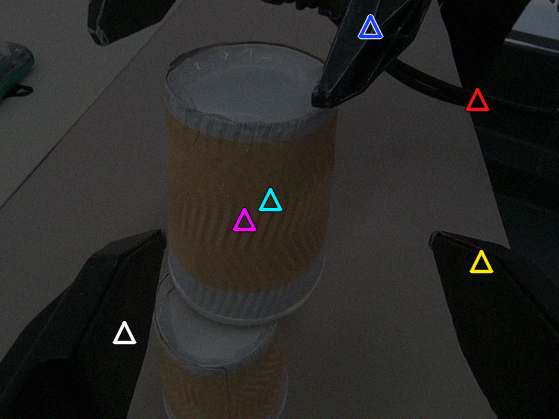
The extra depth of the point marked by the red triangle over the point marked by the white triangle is 6.4 inches.
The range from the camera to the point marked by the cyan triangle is 4.6 inches.
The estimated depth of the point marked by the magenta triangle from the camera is 4.7 inches.
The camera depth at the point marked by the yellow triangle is 3.3 inches.
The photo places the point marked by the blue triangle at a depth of 3.4 inches.
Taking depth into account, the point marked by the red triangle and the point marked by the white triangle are 9.2 inches apart.
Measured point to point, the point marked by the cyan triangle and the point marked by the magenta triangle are 0.4 inches apart.
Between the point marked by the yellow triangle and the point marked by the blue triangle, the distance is 2.2 inches.
